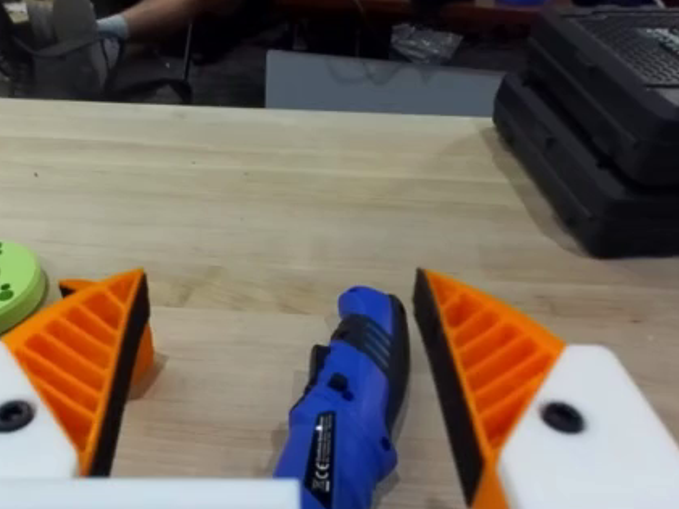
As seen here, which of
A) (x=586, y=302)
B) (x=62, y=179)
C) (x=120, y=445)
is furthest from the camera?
(x=62, y=179)

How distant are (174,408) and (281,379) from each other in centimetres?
6.6

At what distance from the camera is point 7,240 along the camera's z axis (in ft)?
1.442

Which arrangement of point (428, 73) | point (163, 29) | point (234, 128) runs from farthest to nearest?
1. point (163, 29)
2. point (428, 73)
3. point (234, 128)

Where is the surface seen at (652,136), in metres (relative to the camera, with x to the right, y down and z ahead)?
(0.207, -0.079, 0.417)

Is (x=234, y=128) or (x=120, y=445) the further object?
(x=234, y=128)

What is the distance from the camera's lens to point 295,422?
0.964 ft

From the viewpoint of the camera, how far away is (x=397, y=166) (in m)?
0.571

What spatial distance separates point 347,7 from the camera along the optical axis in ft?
4.424

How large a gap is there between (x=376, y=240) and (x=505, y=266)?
0.325 feet

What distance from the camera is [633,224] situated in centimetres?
45.8

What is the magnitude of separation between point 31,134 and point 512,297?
481mm

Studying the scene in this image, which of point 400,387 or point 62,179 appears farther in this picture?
point 62,179

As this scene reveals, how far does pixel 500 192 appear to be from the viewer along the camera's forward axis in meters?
0.546

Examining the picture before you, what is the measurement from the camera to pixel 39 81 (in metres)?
1.539

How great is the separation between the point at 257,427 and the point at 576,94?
0.370m

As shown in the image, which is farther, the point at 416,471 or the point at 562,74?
the point at 562,74

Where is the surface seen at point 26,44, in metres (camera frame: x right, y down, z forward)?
(-0.849, -0.574, 1.525)

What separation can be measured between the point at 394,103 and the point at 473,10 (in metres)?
0.287

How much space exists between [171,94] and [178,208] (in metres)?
1.596

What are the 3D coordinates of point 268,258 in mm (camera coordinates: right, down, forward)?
(-55, 3, 448)

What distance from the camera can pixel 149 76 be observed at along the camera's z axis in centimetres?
219.0

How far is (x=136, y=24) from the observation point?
5.832 feet
